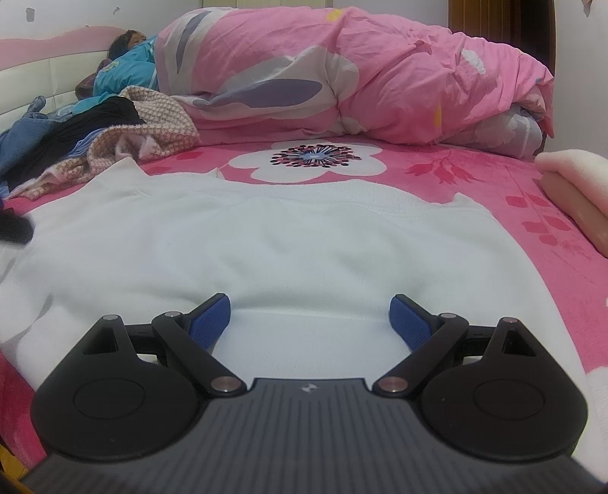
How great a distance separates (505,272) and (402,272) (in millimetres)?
70

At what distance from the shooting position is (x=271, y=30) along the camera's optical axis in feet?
1.379

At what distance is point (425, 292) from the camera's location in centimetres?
14.9

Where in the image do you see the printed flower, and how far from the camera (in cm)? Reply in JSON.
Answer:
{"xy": [312, 160], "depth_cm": 44.1}

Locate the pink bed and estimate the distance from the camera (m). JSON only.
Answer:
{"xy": [532, 227], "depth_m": 0.267}

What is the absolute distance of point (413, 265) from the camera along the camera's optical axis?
6.52 inches

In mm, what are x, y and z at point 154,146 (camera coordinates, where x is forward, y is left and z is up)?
(452, 286, 164)

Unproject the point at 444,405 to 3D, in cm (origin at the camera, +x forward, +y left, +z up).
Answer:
(4.6, -2.8, -3.5)

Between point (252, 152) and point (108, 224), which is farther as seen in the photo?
point (252, 152)

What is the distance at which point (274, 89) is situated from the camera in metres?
0.444

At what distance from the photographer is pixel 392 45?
43.4 cm

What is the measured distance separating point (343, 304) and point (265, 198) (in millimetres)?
146

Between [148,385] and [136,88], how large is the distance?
697mm

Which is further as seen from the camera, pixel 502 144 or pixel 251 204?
pixel 502 144

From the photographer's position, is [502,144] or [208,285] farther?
[502,144]

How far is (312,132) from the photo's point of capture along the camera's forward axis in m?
0.536

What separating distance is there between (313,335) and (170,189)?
25.2cm

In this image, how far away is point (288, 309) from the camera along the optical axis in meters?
0.142

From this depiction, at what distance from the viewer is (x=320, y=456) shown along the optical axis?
37 mm
